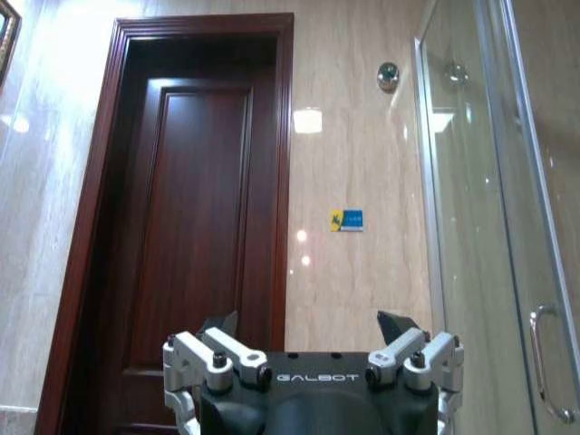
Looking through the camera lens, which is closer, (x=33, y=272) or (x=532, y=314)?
(x=532, y=314)

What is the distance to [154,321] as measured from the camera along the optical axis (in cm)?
112.8

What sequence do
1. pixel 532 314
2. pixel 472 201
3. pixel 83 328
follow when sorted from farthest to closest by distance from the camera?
pixel 83 328 > pixel 472 201 > pixel 532 314

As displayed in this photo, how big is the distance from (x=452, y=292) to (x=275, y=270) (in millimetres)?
570

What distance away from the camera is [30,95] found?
1266 millimetres

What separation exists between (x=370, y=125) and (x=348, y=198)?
0.808 ft

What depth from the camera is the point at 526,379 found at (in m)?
0.580

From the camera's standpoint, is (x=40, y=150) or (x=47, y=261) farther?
(x=40, y=150)

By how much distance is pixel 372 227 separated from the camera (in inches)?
41.56

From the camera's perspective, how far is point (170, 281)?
116.1 centimetres

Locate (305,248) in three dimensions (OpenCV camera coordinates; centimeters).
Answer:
(4.7, 6.8, 105.5)

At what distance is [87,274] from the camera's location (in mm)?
1075

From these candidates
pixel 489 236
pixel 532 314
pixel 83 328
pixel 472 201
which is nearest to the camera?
pixel 532 314

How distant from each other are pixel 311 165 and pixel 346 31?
0.492m

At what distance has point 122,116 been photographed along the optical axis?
126.0 cm

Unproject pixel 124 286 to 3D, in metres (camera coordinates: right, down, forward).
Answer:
(-0.670, 0.190, 1.165)

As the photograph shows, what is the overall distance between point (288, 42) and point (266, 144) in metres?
0.333

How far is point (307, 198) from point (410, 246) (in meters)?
0.388

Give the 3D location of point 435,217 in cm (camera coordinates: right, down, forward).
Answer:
(49.2, -1.6, 101.1)

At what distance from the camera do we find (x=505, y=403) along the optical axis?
0.648 meters

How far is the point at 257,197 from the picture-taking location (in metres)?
1.210

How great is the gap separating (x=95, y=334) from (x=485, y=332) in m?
1.297

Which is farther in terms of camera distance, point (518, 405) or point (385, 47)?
point (385, 47)
